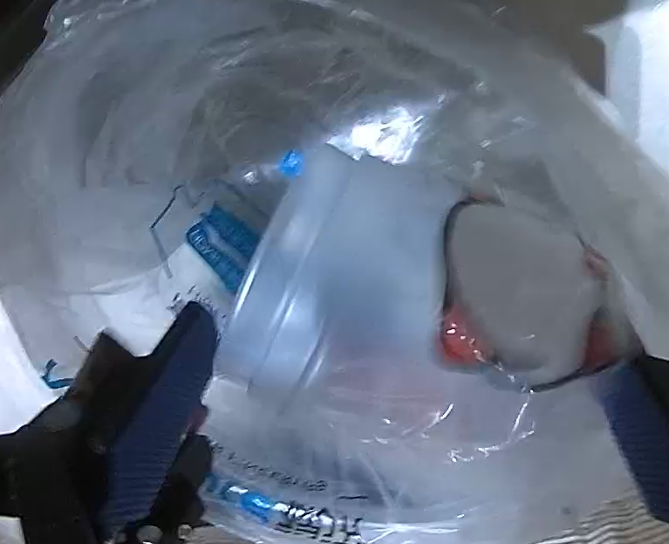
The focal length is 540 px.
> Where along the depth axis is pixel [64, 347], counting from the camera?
It's 21.5 cm away.
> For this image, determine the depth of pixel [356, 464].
Around 24.9 cm.
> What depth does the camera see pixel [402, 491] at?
23.2 cm or so.
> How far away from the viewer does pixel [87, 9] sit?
10.5 cm.
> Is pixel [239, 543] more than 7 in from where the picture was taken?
Yes
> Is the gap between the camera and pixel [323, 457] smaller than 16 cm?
No
